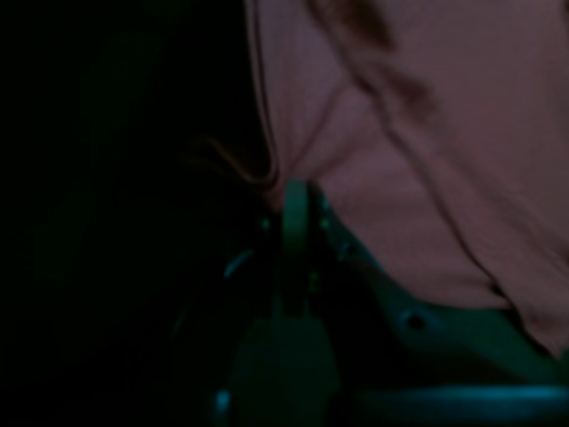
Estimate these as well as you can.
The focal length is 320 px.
The depth of the spot at (69, 242) is 130 mm.
The distance from the spot at (114, 48) to the spot at (146, 66) is 14 mm.
From the lens, the spot at (108, 87) is about 138 mm away.
The spot at (146, 66) is at a depth of 146 mm.
In camera coordinates, the spot at (114, 48) has a depth of 140 mm.
The Euclidean distance from the spot at (69, 242) to the spot at (108, 87) measures 67 mm.
